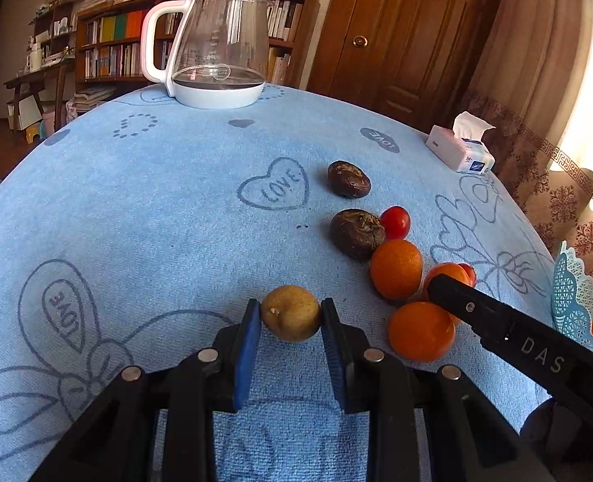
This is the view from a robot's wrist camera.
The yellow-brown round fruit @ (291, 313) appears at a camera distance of 10.8 cm.
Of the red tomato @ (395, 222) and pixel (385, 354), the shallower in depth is pixel (385, 354).
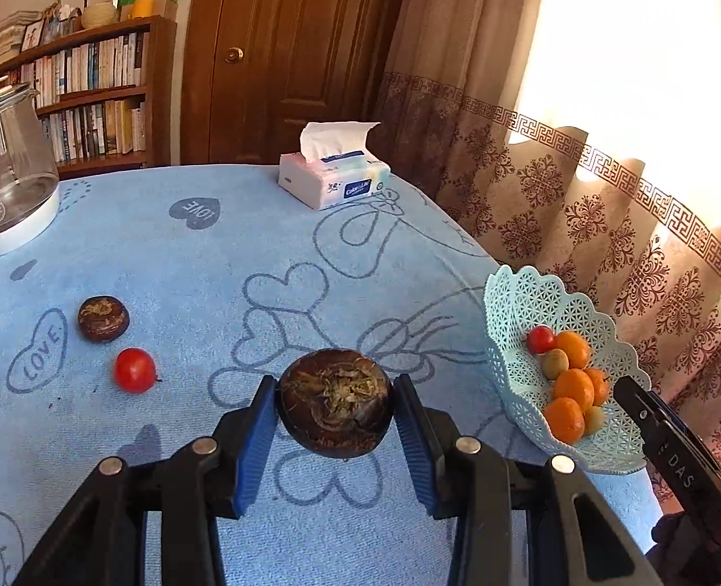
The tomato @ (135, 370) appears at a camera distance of 15.8 cm.
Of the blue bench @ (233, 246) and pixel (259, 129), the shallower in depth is the blue bench @ (233, 246).
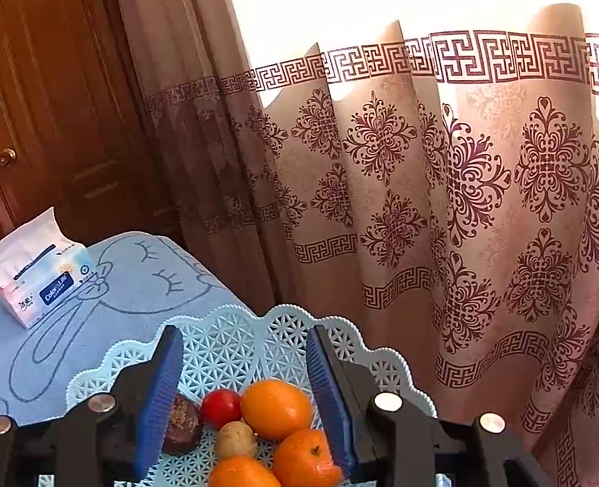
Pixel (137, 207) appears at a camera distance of 130.3 cm.
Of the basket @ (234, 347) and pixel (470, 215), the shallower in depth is the basket @ (234, 347).
